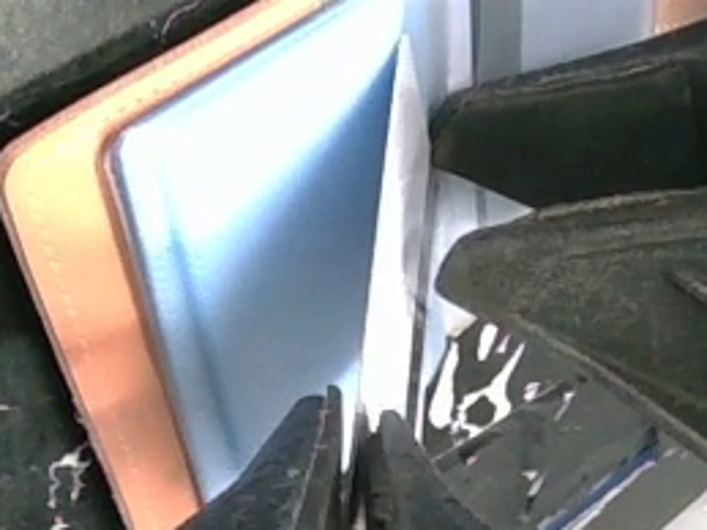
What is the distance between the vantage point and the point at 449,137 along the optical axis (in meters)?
0.21

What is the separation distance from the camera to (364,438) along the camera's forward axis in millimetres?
124

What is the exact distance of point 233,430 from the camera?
0.19 metres

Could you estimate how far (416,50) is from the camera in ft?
0.61

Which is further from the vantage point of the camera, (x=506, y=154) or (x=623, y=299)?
(x=506, y=154)

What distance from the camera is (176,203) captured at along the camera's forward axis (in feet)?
0.51

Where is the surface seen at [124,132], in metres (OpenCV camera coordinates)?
(-0.031, -0.018, 0.143)

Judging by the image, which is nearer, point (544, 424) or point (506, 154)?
point (506, 154)

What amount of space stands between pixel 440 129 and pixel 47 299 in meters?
0.09

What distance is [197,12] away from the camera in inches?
6.16

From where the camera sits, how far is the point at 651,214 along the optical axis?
6.32 inches

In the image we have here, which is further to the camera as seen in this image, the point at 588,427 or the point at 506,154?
the point at 588,427

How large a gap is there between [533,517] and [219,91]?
0.796ft

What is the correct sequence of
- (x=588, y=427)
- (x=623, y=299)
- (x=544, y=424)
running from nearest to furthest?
(x=623, y=299) → (x=544, y=424) → (x=588, y=427)

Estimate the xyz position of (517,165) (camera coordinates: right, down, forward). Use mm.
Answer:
(32, -19, 210)

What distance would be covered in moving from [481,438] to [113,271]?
0.535 feet

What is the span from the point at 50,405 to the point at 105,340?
0.056ft

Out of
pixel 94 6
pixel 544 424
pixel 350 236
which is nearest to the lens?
pixel 94 6

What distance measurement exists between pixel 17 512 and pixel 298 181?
0.231 feet

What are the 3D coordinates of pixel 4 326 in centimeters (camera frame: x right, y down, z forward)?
(-5.0, 0.9, 15.5)

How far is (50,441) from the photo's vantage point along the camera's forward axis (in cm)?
17.2

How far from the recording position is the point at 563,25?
21.9 centimetres

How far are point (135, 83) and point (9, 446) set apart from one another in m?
0.06
